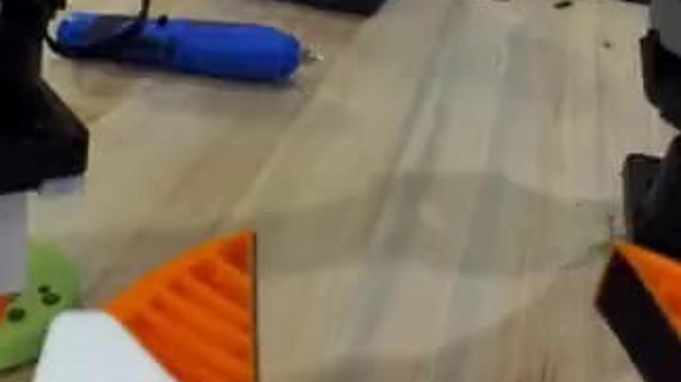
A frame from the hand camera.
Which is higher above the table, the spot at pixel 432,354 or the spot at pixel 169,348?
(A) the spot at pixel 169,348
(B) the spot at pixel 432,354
A
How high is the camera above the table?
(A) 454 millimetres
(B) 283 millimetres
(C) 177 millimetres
B
